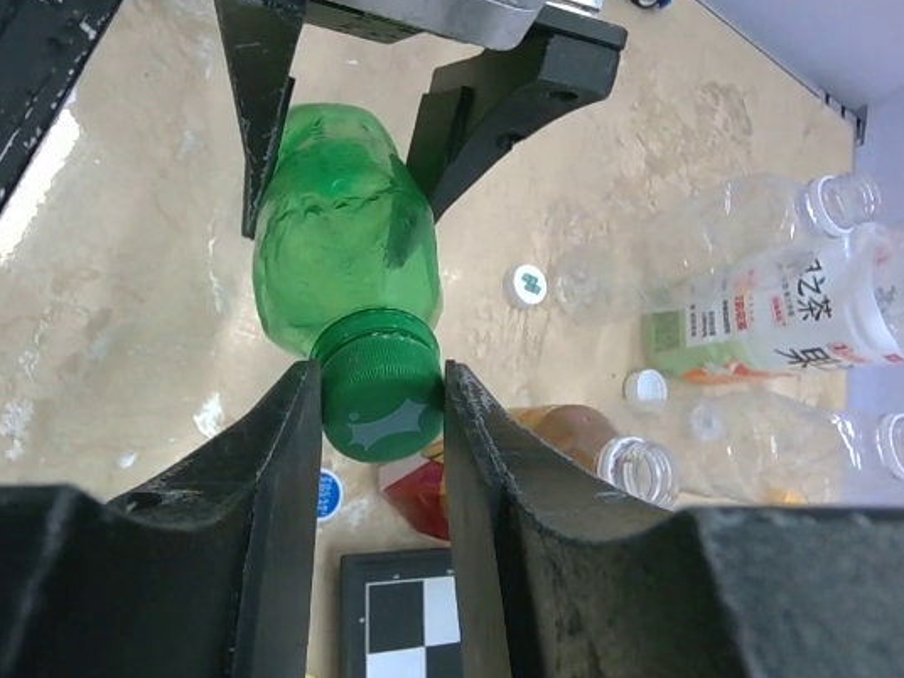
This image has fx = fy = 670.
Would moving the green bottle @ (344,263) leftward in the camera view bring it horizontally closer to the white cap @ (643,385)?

no

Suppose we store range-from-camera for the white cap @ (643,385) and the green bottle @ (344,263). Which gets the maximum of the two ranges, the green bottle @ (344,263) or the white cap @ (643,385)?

the white cap

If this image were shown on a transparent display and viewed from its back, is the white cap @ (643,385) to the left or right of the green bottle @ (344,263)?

left

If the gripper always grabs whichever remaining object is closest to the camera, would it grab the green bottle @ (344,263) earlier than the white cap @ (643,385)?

yes

